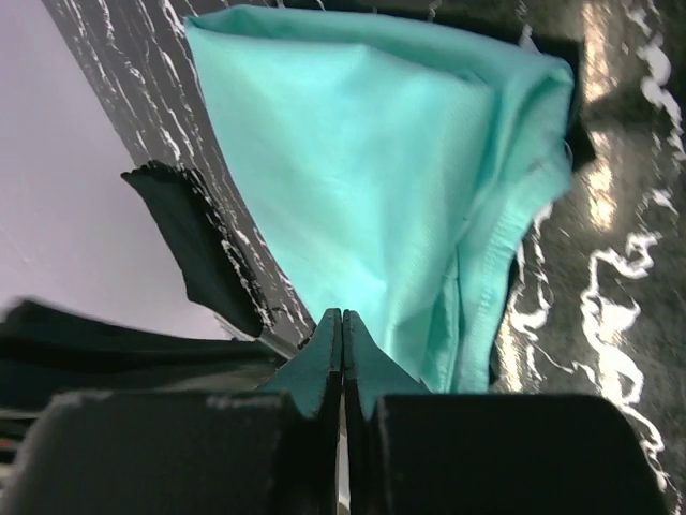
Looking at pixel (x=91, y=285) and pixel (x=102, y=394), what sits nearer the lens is pixel (x=102, y=394).
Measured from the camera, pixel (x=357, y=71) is 17.9 cm away.
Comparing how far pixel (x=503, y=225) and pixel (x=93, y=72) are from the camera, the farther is pixel (x=93, y=72).
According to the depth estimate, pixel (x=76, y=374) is 18.9 cm from the camera.
